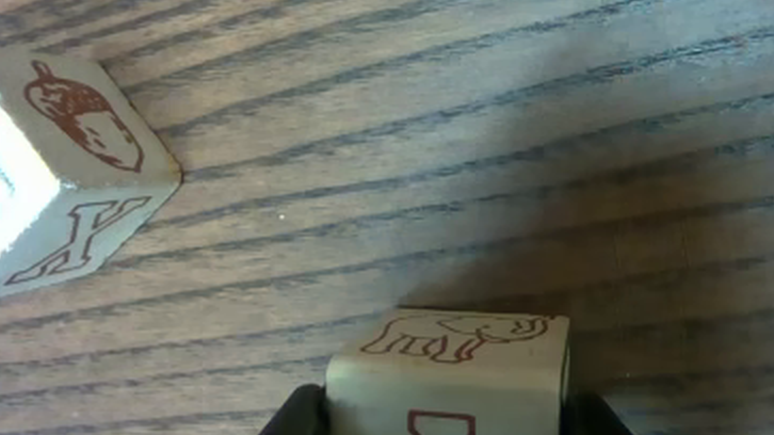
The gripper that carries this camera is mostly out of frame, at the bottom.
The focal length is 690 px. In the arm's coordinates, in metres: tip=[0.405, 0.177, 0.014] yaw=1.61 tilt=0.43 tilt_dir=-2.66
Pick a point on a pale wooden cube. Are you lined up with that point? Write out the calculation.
Pale wooden cube: at (13, 169)
Where the gripper would land: (467, 428)
Offset right in the picture ≈ -0.066 m
Offset up in the picture ≈ 0.035 m
Picture right, in the arm's axes = (cos(yaw), sin(yaw)) = (cos(1.61), sin(1.61)) = (-0.039, 0.999)
Picture up, in the arm's axes = (-sin(yaw), cos(yaw)) = (-0.999, -0.039)
Move = offset right × picture right + offset up × picture up = -0.066 × (-0.039, 0.999) + 0.035 × (-0.999, -0.039) = (-0.032, -0.067) m
New position = tip + move = (0.405, 0.177) + (-0.032, -0.067) = (0.373, 0.110) m
Distance to move = √((-0.032)² + (-0.067)²) = 0.074 m
Lined up (within 0.02 m)? 0.074 ≥ 0.02, so no
